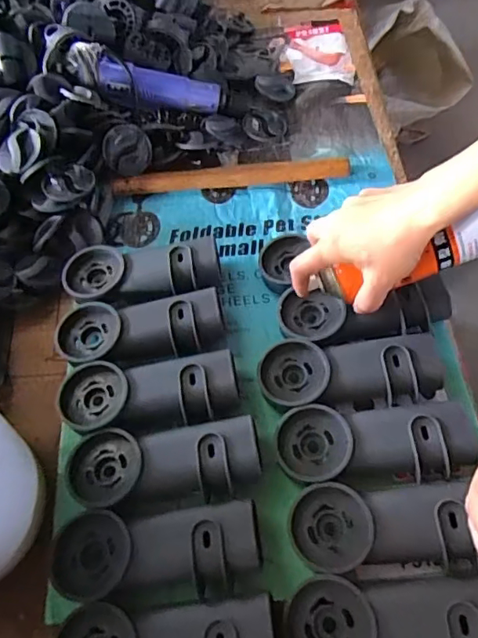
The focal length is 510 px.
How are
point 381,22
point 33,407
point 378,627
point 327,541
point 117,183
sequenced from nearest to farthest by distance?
point 378,627 → point 327,541 → point 33,407 → point 117,183 → point 381,22

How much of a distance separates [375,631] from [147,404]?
251 mm

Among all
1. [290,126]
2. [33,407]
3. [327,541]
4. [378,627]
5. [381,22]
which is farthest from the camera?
[381,22]

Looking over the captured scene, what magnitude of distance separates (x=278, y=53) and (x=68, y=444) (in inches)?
25.53

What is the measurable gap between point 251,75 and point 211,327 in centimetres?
43.0

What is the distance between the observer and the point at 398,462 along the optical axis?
0.428 m

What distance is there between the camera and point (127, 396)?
1.514ft

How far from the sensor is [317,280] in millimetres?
465

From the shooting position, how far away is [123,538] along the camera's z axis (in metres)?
0.408

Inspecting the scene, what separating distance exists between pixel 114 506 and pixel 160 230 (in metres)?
0.320

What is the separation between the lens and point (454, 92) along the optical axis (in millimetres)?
1269

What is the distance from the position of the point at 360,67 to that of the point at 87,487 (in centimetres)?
67.8

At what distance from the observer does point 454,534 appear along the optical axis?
15.24 inches

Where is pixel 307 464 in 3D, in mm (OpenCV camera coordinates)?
(58, 123, 433)

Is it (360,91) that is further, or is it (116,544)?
(360,91)

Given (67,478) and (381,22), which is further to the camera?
(381,22)

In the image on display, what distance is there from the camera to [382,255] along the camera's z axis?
0.398 meters

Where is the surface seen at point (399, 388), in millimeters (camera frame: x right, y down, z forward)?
(145, 63, 463)

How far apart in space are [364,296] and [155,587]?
0.942 feet

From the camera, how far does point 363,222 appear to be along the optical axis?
0.409m

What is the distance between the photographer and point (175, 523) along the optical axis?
40.1cm

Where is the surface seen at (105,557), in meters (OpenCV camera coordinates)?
(-0.105, 0.188, 0.403)
